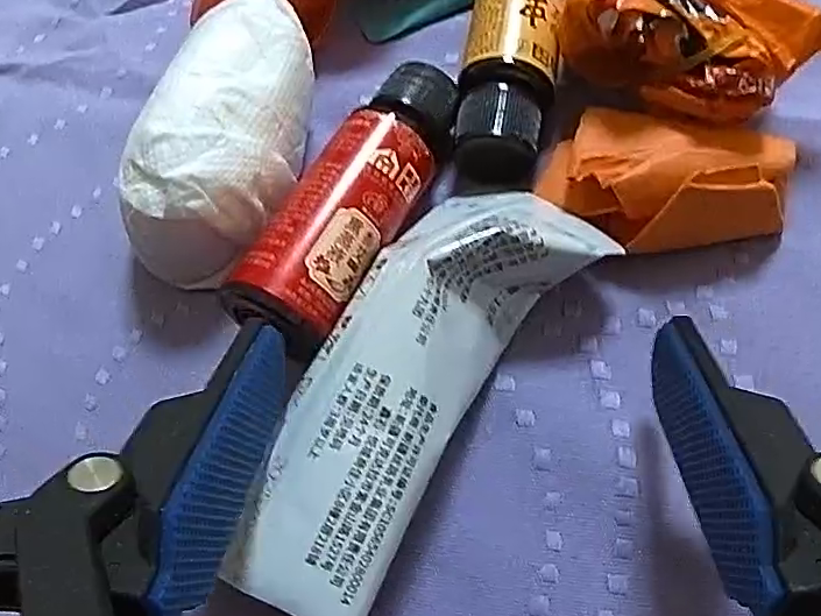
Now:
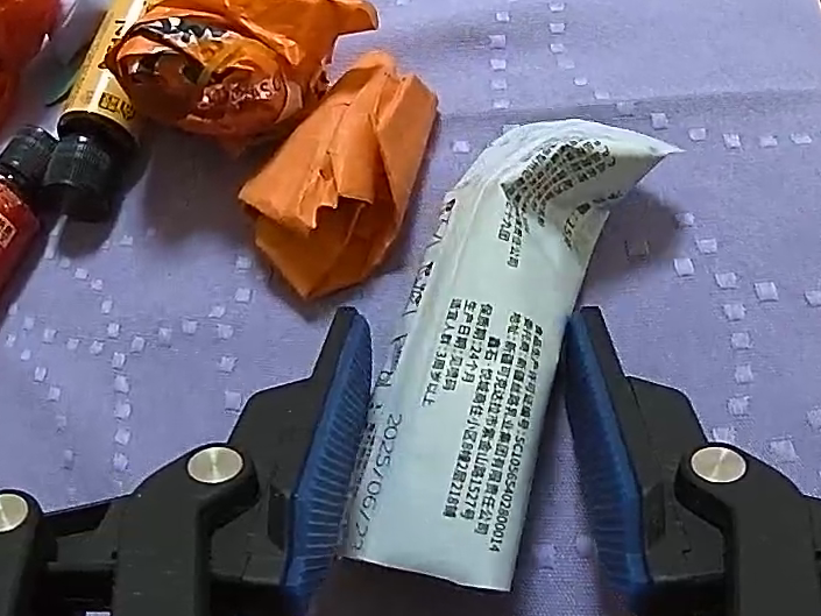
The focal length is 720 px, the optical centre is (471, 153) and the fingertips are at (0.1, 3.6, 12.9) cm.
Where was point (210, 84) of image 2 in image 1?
[714, 64]
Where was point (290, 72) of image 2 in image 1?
[780, 75]
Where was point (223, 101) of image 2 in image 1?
[727, 86]
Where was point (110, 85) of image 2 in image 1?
[534, 35]
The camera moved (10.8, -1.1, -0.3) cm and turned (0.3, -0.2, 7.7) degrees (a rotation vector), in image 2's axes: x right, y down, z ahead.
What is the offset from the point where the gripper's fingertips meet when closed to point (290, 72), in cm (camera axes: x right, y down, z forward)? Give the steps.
Match in image 1: (780, 75)
Lens distortion: large, but it has little effect on this depth
With the camera's turn undone = (780, 75) rotated by (-0.3, 0.2, -7.7) degrees = (770, 38)
Disparity in x = 770 − 290 = 480 px
Pixels from centre = 770 − 471 = 299 px
Depth = (focal length × move right − pixels from centre × move ahead) / disparity = (720 × 10.8 − 299 × (-0.3)) / 480 = (7776 − (-89.7)) / 480 = 7865.7 / 480 = 16.4 cm
Right of the camera = (x − centre x) × depth / focal length = (290 − 471) × 16.4 / 720 = -4.1 cm
Down from the camera = (y − centre y) × depth / focal length = (72 − 153) × 16.4 / 720 = -1.8 cm
From the fingertips = (right, down, depth) − fingertips = (-4.1, -1.8, 16.4) − (0.1, 3.6, 12.9) = (-4.2, -5.4, 3.5) cm
If I closed now, would that point be between the fingertips? no
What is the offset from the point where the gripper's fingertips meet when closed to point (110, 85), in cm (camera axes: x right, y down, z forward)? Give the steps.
Match in image 1: (534, 35)
Lens distortion: too large to triangulate
Depth by eye ≈ 17.3 cm
Right of the camera ≈ -9.6 cm
Down from the camera ≈ -1.8 cm
From the fingertips = (right, down, depth) − fingertips = (-9.6, -1.8, 17.3) − (0.1, 3.6, 12.9) = (-9.7, -5.4, 4.4) cm
If I closed now, would that point be between the fingertips? no
